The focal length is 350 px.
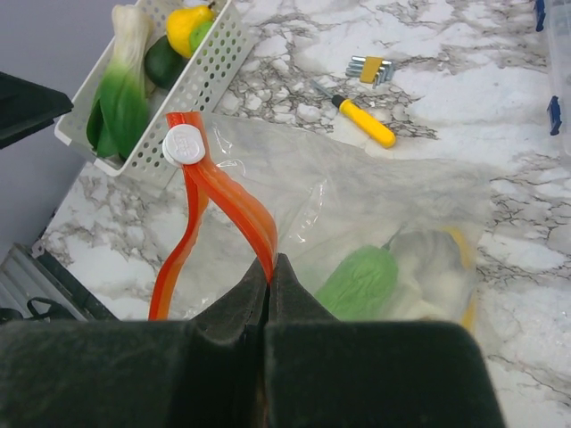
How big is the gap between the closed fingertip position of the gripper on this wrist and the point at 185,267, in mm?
343

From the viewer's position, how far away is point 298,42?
0.504 meters

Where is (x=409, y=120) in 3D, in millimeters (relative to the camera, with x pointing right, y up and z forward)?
(137, 108, 395)

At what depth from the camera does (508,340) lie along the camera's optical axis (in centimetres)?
29.5

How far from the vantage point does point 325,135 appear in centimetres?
43.6

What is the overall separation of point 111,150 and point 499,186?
20.03 inches

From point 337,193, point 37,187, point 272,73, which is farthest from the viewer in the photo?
point 37,187

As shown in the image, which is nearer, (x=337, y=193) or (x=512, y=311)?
(x=512, y=311)

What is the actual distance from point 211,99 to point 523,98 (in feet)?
1.283

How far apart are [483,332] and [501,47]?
0.301 metres

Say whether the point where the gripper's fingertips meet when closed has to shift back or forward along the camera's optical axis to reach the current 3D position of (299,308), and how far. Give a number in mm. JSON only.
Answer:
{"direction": "back", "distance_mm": 61}

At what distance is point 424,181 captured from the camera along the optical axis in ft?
1.204

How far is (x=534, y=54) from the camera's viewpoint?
0.360 meters

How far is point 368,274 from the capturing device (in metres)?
0.256

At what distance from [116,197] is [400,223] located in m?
0.447

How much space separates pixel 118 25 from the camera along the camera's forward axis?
52.4 centimetres

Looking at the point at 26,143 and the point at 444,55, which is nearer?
the point at 444,55

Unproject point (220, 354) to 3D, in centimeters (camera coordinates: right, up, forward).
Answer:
(-0.8, -1.7, 4.4)

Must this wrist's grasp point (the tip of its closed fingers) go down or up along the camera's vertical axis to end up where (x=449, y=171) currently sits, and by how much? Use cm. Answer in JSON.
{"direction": "up", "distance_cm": 6.5}

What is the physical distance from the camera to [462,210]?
342mm

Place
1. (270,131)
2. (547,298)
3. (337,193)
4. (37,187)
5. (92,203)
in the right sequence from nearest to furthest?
(547,298), (337,193), (270,131), (92,203), (37,187)

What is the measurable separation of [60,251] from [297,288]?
24.44 inches

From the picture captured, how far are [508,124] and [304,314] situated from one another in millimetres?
363

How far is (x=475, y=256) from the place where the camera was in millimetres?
325

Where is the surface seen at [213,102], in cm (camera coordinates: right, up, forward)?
(-11.1, 16.9, 52.2)

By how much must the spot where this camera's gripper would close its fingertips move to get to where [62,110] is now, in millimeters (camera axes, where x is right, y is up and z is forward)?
(-176, 105, 131)
